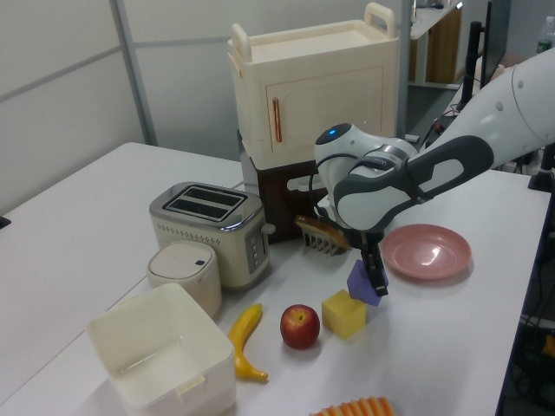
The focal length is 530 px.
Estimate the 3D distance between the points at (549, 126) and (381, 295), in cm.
49.7
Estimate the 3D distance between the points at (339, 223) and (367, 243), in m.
0.065
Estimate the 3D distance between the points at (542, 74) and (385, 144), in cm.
27.6
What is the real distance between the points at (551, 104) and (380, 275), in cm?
45.3
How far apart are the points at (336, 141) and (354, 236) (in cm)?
19.5
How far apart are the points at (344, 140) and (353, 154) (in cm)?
2.8
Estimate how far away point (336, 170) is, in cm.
88.5
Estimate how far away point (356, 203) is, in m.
0.783
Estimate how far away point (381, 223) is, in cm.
79.2
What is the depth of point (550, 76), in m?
0.610
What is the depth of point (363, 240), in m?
0.967
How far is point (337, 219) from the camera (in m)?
0.960
